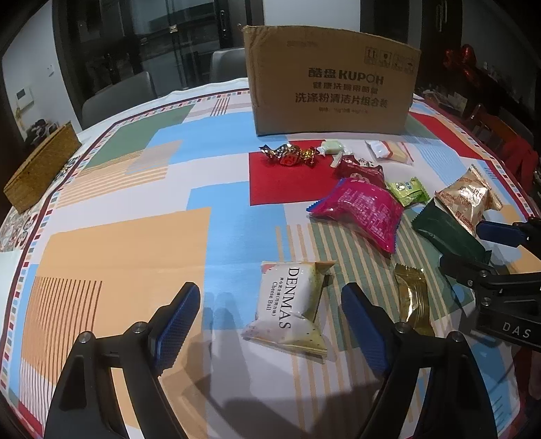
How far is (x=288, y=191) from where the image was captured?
7.59 inches

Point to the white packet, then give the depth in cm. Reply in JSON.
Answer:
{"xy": [290, 313], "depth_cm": 9.5}

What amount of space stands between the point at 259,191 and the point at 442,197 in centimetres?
19.6

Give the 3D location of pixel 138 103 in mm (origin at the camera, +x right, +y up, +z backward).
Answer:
(-481, 432, -587)

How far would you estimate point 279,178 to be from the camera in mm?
206

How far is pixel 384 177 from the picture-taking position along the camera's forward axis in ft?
0.67

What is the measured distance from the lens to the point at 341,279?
5.31 inches

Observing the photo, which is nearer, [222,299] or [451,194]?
[222,299]

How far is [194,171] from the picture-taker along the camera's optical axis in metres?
0.23

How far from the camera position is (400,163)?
220 millimetres

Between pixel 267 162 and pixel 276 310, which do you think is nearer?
pixel 276 310

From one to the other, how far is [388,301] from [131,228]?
228 mm

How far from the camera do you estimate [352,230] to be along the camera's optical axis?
0.16 m

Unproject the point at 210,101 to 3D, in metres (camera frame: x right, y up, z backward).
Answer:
(-0.134, 0.267, -0.412)

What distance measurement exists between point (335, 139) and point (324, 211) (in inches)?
5.52

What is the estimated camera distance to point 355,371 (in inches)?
3.72

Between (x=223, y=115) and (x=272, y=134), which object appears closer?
(x=272, y=134)

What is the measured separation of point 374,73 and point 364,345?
282 millimetres
